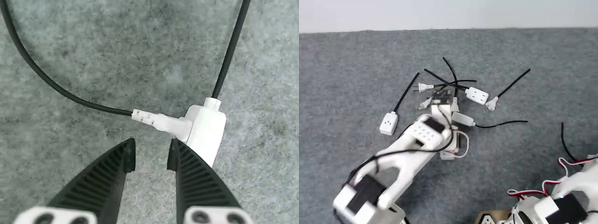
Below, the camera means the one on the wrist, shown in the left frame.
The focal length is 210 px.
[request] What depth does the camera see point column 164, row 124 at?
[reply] The camera is 13.7 cm from point column 164, row 124.
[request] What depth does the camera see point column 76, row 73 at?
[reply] The camera is 14.3 cm from point column 76, row 73.
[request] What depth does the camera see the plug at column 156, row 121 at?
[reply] The camera is 13.8 cm from the plug at column 156, row 121.
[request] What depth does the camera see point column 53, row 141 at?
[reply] The camera is 14.8 cm from point column 53, row 141.
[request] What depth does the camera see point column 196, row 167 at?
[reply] The camera is 10.3 cm from point column 196, row 167.
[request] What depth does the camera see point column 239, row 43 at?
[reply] The camera is 15.6 cm from point column 239, row 43.
